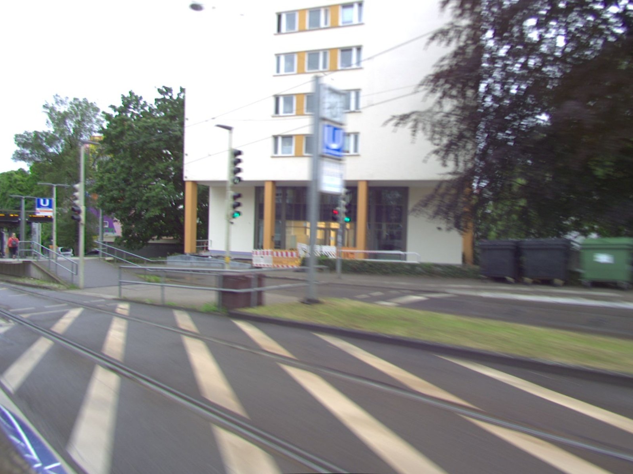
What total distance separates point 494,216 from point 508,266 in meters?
4.65

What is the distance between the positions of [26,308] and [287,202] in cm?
2033

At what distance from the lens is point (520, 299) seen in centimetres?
1061

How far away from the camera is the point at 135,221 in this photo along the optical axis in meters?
39.3

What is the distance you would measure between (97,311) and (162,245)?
41.3 meters

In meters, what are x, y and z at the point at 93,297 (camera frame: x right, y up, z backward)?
(-7.20, -1.89, -13.10)

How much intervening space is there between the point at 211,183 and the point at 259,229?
16.1ft

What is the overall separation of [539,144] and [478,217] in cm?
369

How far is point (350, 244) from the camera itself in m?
32.0

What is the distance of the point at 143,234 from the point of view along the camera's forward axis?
38.3m

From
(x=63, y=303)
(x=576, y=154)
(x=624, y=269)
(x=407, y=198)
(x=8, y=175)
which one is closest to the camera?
(x=624, y=269)

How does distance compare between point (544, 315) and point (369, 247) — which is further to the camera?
point (369, 247)

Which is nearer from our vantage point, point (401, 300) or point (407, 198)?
point (401, 300)

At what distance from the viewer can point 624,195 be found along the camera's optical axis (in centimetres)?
1241

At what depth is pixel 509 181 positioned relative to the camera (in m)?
13.8

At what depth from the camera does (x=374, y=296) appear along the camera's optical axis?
11.8 metres

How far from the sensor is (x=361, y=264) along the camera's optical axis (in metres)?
17.6

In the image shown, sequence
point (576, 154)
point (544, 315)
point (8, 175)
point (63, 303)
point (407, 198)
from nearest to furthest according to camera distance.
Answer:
point (544, 315) → point (63, 303) → point (576, 154) → point (407, 198) → point (8, 175)

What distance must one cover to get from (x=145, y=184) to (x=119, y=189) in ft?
7.32

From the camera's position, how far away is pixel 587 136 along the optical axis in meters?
12.4

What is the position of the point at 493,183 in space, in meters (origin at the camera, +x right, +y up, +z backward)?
(6.53, 1.90, -14.26)

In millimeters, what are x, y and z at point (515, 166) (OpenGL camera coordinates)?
(7049, 2432, -13658)

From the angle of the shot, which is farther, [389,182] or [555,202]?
[389,182]
